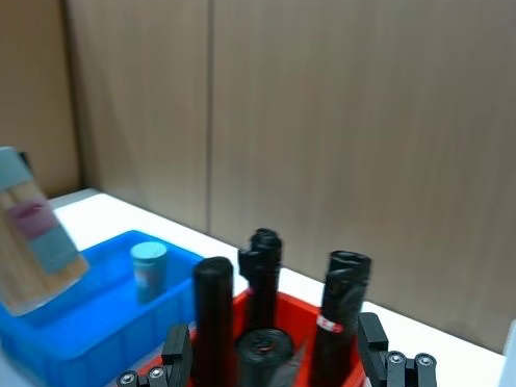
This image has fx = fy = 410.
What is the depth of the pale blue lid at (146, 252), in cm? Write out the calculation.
Actual span ≈ 4.6 cm
Edges: (131, 252), (165, 252)
Apparent span = 165 − 131 = 34 px
Depth = focal length × actual span ÷ apparent span = 410 × 4.6 ÷ 34 = 55.5 cm
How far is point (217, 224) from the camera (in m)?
0.778
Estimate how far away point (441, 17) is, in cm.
47.4
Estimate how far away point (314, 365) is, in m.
0.454
